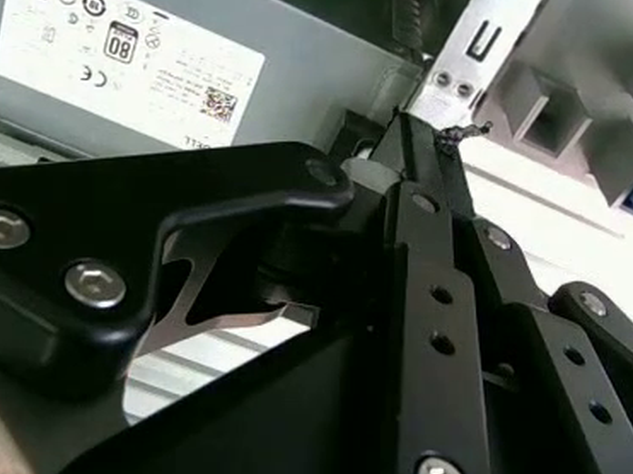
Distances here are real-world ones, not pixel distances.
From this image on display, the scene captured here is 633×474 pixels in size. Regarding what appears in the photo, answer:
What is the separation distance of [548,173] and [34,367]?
0.36 m

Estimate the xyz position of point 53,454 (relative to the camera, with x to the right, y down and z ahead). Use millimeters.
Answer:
(-26, 21, 69)

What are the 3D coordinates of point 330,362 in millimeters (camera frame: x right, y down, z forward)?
(2, 16, 85)

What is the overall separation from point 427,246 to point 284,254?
0.02 m

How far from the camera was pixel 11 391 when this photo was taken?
2.89 inches

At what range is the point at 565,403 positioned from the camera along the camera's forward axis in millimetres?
81

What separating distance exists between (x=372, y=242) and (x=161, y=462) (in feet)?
0.19

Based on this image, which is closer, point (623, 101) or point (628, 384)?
point (628, 384)

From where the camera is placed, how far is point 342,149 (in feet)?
0.68

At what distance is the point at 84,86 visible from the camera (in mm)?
217

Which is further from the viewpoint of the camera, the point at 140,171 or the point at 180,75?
the point at 180,75

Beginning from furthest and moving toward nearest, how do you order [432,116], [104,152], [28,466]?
1. [104,152]
2. [432,116]
3. [28,466]

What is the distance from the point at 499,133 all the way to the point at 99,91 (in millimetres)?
237

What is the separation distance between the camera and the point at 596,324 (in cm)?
10.8

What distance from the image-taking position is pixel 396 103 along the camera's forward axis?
8.22 inches

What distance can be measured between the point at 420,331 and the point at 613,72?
1.049ft

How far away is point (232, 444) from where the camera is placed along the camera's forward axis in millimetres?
69

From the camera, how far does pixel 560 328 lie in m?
0.10

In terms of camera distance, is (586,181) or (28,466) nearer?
(28,466)

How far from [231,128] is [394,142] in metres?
0.09

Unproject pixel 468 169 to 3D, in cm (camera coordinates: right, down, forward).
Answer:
(9.2, -4.1, 40.0)

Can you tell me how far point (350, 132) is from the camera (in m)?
0.20

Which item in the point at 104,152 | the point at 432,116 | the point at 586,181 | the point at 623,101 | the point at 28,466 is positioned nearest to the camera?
the point at 28,466
